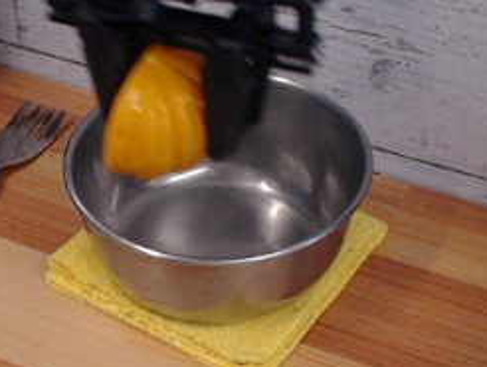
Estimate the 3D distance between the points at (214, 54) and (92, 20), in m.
0.046
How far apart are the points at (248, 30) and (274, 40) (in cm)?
0.9
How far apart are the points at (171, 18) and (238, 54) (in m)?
0.032
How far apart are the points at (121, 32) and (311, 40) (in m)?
0.066
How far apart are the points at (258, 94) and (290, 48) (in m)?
0.038
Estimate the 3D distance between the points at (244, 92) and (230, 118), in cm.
1.3
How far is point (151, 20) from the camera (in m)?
0.414
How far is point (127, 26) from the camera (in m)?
0.420
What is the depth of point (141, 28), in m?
0.418
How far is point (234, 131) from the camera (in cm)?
41.9
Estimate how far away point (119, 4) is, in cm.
42.0
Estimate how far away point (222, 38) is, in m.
0.396
